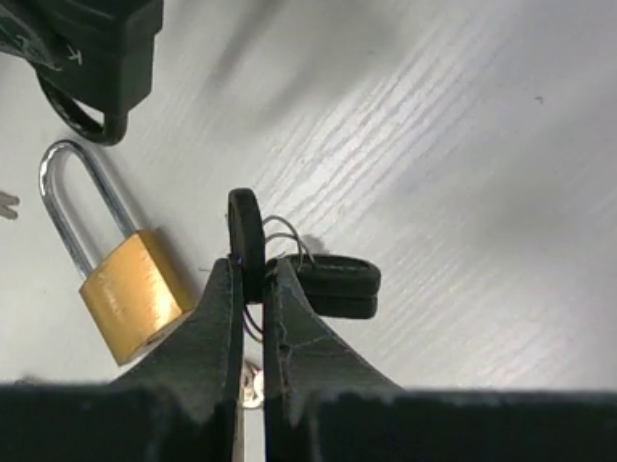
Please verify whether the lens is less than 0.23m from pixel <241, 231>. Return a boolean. True
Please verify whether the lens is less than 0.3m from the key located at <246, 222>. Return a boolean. True
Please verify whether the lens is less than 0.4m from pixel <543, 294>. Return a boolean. True
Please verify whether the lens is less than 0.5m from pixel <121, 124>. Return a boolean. True
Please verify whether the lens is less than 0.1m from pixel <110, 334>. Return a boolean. False
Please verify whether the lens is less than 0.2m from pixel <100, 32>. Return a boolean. True
